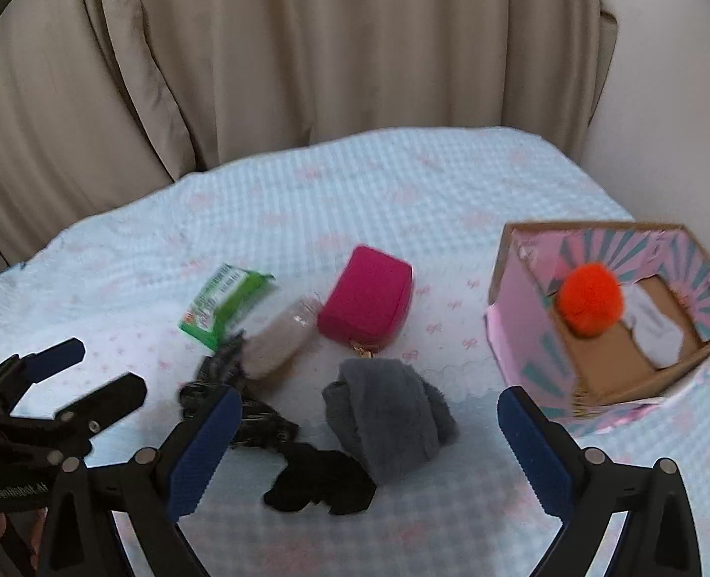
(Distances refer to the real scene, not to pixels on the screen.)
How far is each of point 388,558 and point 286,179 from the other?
49.5cm

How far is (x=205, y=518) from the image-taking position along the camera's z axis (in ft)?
0.583

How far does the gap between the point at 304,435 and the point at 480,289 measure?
21.9 cm

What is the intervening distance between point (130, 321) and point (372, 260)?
0.331 m

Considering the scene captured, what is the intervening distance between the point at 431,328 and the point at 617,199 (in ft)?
2.094

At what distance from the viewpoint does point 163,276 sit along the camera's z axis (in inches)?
14.93

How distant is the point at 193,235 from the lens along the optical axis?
1.394 feet

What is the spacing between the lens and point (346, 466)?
18.6cm

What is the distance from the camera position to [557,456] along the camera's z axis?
0.060 metres

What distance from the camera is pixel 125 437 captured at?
0.740 feet

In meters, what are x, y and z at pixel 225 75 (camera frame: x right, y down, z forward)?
(-0.257, -0.417, 0.455)

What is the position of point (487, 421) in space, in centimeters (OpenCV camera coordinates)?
(10.4, 10.4, 21.0)

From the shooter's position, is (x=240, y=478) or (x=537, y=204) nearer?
(x=240, y=478)

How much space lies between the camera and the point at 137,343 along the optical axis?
310mm

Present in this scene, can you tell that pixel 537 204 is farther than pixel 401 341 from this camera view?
Yes

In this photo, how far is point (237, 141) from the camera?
0.579m

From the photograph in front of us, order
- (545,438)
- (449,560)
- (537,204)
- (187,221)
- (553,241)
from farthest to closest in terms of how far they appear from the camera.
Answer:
(187,221) > (537,204) > (553,241) > (449,560) > (545,438)

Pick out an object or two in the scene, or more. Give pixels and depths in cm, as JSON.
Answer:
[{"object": "pink cardboard box", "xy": [517, 303], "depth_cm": 20.4}, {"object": "small black cloth", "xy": [319, 487], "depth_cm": 17.5}, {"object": "orange pompom", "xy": [590, 303], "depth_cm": 21.1}, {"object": "magenta pouch", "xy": [367, 300], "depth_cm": 26.1}, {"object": "grey fuzzy sock", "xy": [391, 420], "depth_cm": 17.0}, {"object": "pale blue bedspread", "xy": [367, 198], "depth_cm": 42.3}]
